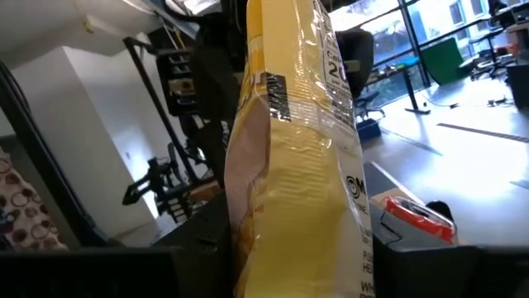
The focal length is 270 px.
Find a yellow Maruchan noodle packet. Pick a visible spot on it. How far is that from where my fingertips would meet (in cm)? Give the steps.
Where the fingertips would meet: pixel (288, 194), depth ~ 10.9 cm
Yellow Maruchan noodle packet: pixel (300, 220), depth ~ 6.1 cm
Ahead = object depth - fingertip depth = 6.1 - 10.9 = -4.8 cm
Right of the fingertips ~ -0.2 cm
Down from the fingertips ~ -0.2 cm
Total distance = sqrt(ahead**2 + right**2 + down**2) = sqrt((-4.8)**2 + (-0.2)**2 + (-0.2)**2) = 4.8 cm
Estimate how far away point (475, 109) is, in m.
3.656
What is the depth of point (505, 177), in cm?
210.5
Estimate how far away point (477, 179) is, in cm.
223.5
